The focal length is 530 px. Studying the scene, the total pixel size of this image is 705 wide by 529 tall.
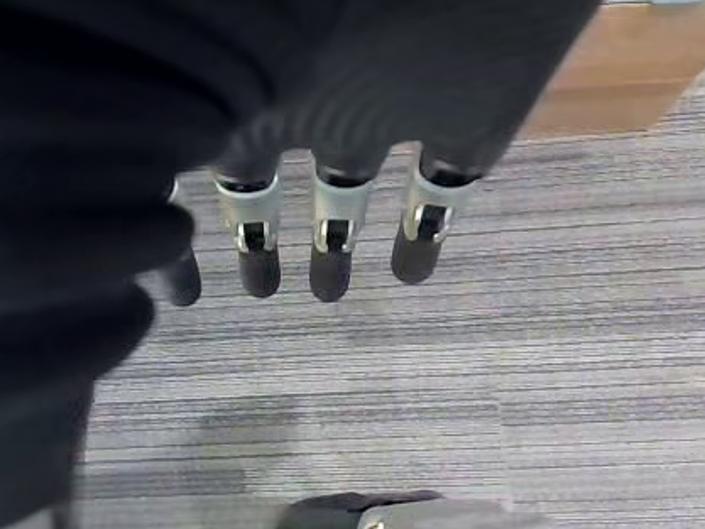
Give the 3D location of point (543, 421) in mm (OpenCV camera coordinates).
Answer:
(207, 174, 613)

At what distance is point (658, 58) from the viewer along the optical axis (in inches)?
25.08

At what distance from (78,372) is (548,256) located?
678 mm

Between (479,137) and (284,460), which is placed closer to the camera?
(479,137)

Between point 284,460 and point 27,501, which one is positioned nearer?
point 27,501

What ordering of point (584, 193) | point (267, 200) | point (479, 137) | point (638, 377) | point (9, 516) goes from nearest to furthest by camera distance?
1. point (9, 516)
2. point (479, 137)
3. point (267, 200)
4. point (638, 377)
5. point (584, 193)

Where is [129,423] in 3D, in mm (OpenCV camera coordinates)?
(-258, 183, 572)

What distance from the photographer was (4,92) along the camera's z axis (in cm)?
4.3

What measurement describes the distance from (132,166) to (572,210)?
27.94 inches

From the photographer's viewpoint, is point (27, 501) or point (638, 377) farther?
point (638, 377)

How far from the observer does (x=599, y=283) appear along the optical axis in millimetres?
677

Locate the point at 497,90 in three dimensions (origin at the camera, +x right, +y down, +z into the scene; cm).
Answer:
(2.5, -3.0, 10.6)

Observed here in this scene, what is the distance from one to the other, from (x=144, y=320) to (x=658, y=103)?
75.7cm

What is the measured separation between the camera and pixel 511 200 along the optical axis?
27.83 inches

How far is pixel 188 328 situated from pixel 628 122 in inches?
22.74

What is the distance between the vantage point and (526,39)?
0.303 ft

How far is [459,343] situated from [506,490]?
16.6 centimetres

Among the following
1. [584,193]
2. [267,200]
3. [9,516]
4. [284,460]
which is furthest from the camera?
[584,193]

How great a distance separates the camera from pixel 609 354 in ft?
2.124

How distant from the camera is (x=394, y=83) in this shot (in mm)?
95

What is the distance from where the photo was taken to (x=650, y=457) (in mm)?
610

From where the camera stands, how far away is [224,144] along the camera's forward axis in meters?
0.079

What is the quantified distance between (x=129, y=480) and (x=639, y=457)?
1.829 feet
